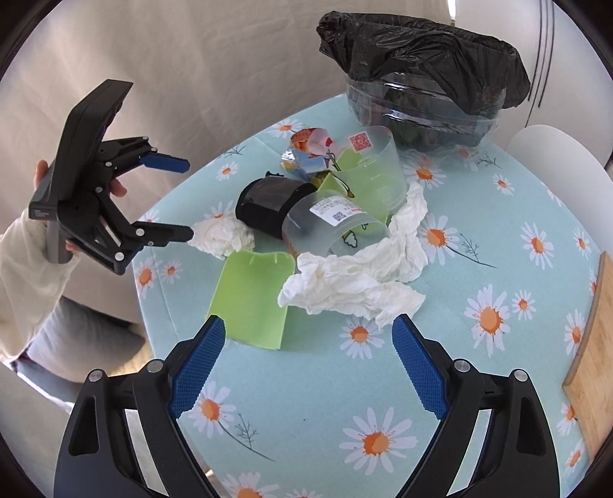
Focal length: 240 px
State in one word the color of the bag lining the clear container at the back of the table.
Black
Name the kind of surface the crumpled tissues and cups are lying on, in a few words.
a cloth-covered table
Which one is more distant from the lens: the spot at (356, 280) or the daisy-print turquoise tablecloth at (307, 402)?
The daisy-print turquoise tablecloth.
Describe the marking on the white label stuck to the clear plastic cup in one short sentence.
The white label has a black square code and small dark print on it.
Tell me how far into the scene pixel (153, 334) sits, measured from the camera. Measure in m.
0.231 meters.
